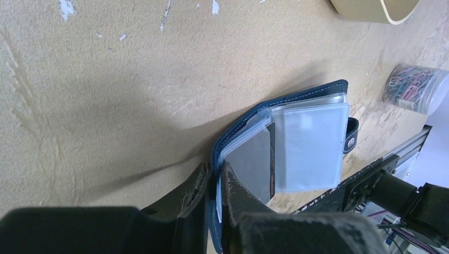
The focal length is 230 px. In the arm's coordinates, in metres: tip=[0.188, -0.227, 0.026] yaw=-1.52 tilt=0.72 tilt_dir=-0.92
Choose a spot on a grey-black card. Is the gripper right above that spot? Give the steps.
Grey-black card: pixel (254, 159)
Spot straight below the gripper: (200, 154)
Error right in the picture ~ 0.039 m
Error up in the picture ~ -0.011 m
Picture right, in the arm's axes = (cos(yaw), sin(yaw)) = (cos(-1.52), sin(-1.52)) = (0.051, -0.999)
Picture up, in the arm's axes = (-sin(yaw), cos(yaw)) = (0.999, 0.051)
Move = error right * picture right + error up * picture up = 0.039 * (0.051, -0.999) + (-0.011) * (0.999, 0.051) = (-0.009, -0.040) m
New position = tip + move = (0.188, -0.227) + (-0.009, -0.040) = (0.179, -0.267) m
Length of the move = sqrt((-0.009)**2 + (-0.040)**2) = 0.041 m
Lined up (within 0.02 m)? 0.041 >= 0.02, so no
